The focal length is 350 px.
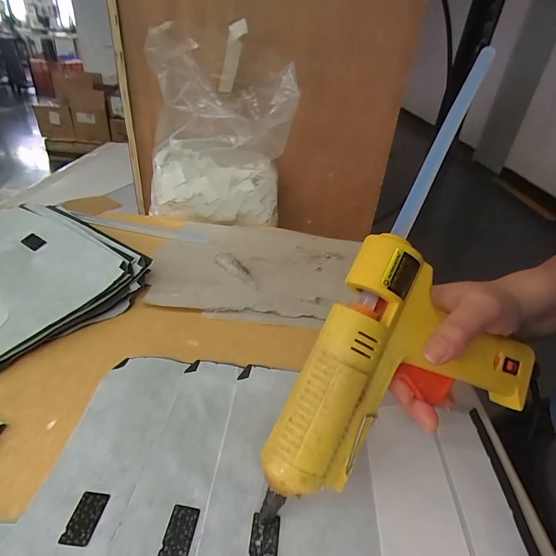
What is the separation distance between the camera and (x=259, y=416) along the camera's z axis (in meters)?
0.269

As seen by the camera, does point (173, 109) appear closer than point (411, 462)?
No

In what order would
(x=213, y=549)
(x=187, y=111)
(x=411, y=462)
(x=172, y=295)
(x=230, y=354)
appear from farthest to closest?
(x=187, y=111) > (x=172, y=295) > (x=230, y=354) > (x=411, y=462) > (x=213, y=549)

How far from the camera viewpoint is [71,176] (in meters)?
0.823

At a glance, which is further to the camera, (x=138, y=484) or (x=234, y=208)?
(x=234, y=208)

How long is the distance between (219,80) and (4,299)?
0.377 m

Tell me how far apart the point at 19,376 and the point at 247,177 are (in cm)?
35.9

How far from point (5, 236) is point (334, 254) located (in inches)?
15.52

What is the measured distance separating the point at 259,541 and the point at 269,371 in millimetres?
123

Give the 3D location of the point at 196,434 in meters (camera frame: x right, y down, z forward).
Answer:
(-0.059, 0.113, 0.255)

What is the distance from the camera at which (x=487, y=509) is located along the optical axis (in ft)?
0.746

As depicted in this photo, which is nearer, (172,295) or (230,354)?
(230,354)

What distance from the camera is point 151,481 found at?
0.227m

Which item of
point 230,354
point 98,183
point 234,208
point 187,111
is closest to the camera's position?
point 230,354

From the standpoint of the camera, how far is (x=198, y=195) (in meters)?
0.481

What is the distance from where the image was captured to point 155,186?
20.50 inches

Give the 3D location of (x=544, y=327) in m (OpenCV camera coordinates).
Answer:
(0.225, 0.042, 0.300)

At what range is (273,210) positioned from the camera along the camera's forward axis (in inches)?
21.15

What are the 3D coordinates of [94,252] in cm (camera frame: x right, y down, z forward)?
(-19.7, -2.7, 38.1)

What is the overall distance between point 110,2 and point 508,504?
2.198 ft

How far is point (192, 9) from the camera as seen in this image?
46.1 cm

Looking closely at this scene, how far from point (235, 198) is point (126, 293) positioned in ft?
0.686

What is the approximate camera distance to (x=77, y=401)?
0.892 ft
